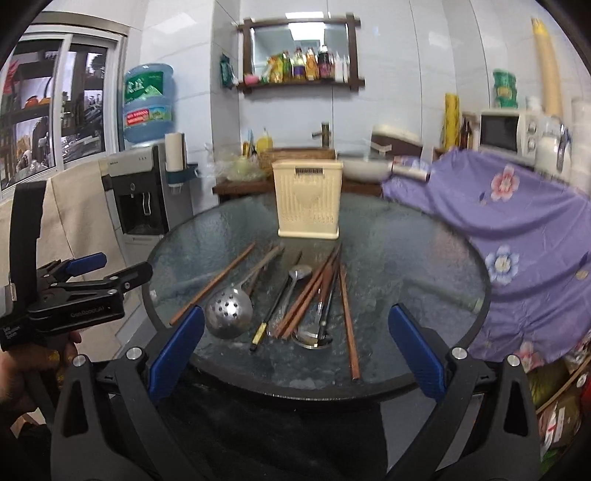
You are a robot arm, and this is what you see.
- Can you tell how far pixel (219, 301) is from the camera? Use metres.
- 0.266 metres
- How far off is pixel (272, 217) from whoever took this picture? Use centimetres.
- 62.7 centimetres
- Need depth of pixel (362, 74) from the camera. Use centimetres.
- 111.1 centimetres
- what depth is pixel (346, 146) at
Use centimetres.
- 133.3 centimetres
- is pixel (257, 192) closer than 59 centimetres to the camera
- no
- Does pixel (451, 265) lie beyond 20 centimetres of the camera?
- yes
